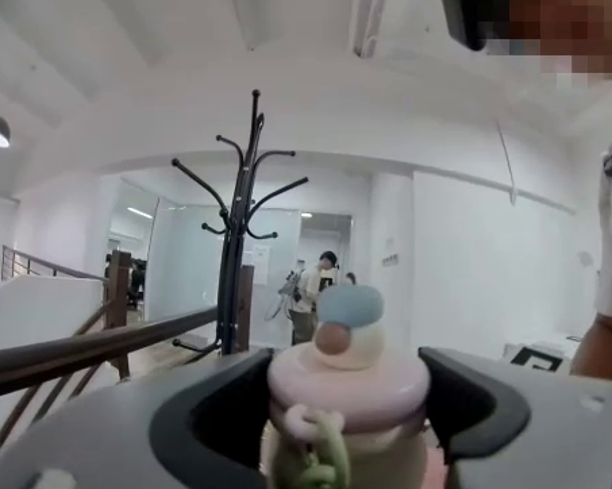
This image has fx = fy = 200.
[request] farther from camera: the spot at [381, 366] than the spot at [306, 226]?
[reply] No
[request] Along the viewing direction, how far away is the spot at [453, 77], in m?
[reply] 1.42 meters
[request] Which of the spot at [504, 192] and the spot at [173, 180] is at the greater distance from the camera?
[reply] The spot at [173, 180]
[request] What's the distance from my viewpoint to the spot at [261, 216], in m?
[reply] 3.62 meters
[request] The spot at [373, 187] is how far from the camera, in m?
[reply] 3.17 meters
